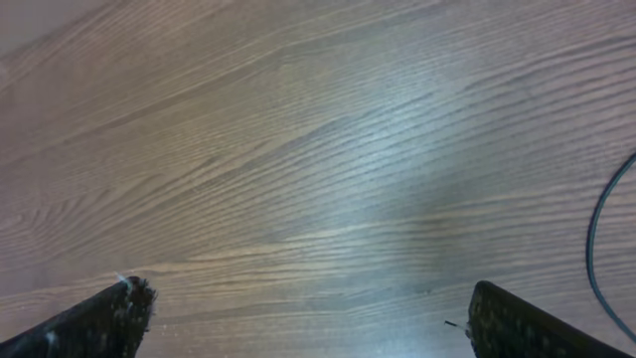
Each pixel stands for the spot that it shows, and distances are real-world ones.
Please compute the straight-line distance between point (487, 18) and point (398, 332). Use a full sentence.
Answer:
Measured point to point, point (487, 18) and point (398, 332) are 34.0 cm apart.
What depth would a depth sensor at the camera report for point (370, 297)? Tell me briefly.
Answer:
The depth of point (370, 297) is 35.8 cm.
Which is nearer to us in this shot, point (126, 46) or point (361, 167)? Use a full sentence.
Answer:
Out of point (126, 46) and point (361, 167), closest to the camera is point (361, 167).
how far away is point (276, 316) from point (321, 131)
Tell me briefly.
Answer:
Going straight from point (321, 131) to point (276, 316) covers 22.8 cm.
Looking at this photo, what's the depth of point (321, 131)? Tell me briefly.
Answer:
The depth of point (321, 131) is 37.1 cm.
